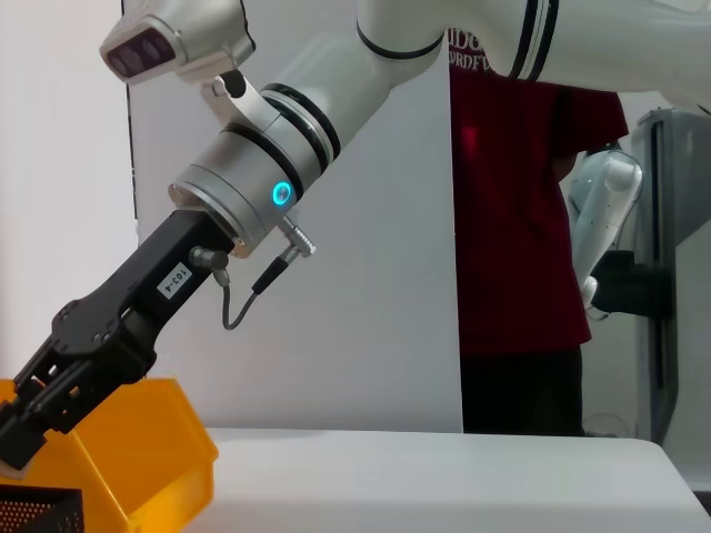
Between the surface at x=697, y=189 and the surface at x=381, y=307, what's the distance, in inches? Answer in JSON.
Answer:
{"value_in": 51.2}
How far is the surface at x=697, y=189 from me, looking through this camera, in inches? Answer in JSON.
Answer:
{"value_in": 69.4}
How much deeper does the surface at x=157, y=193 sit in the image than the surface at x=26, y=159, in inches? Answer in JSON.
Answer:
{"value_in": 7.7}
